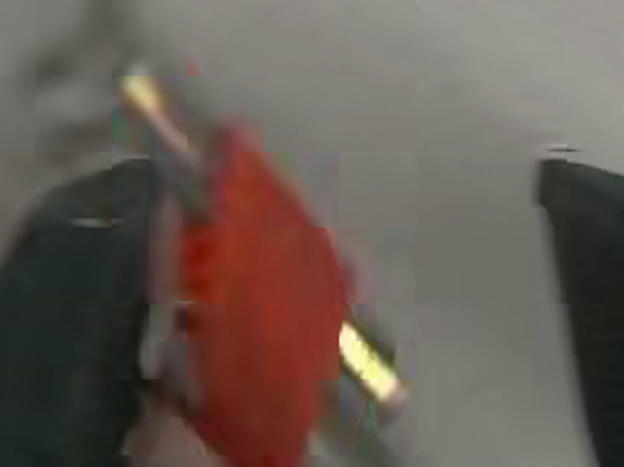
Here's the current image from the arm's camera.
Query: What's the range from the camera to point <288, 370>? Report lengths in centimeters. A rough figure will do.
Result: It's 11 cm away.
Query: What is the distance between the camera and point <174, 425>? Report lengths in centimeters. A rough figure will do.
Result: About 12 cm from the camera.
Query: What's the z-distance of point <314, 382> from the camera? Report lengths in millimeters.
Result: About 112 mm from the camera.
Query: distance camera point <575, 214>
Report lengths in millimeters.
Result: About 96 mm.
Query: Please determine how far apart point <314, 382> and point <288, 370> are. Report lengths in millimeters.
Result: approx 6 mm
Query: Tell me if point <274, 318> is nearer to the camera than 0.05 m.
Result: no
